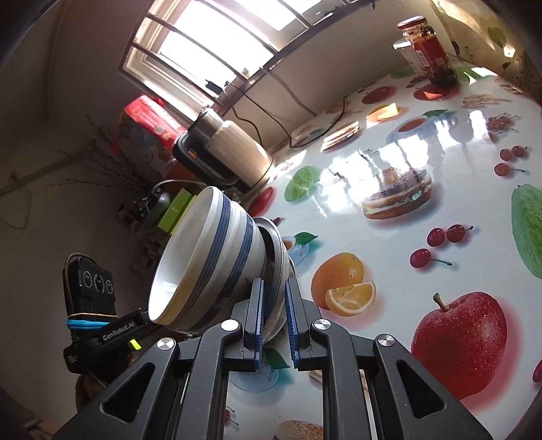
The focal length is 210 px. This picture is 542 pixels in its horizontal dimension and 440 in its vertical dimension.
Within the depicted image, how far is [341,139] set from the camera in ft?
1.176

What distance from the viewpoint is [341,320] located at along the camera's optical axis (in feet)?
0.582

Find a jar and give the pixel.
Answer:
[430, 47]

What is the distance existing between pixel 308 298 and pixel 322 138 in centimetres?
35.7

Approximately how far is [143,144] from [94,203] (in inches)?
22.65

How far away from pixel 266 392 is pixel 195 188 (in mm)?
654

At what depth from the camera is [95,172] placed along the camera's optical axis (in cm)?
78.5

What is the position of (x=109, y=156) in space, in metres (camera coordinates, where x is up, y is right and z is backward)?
(0.383, -0.834, -0.789)

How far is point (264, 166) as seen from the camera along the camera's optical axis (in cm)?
50.8

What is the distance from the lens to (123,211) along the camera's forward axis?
3.157 ft

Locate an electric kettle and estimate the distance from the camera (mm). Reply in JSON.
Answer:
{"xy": [230, 152], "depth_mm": 464}

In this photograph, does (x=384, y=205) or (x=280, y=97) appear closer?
(x=384, y=205)

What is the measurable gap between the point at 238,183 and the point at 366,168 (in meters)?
0.327

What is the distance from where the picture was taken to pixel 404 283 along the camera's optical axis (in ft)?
0.492

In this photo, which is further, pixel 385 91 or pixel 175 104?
pixel 175 104

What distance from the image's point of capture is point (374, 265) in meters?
0.184

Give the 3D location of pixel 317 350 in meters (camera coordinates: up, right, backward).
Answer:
(-0.046, 0.018, -0.069)

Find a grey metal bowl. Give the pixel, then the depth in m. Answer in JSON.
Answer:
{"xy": [278, 247], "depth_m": 0.140}

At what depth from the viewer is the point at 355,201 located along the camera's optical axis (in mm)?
251

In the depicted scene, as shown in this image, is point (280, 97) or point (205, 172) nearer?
point (205, 172)
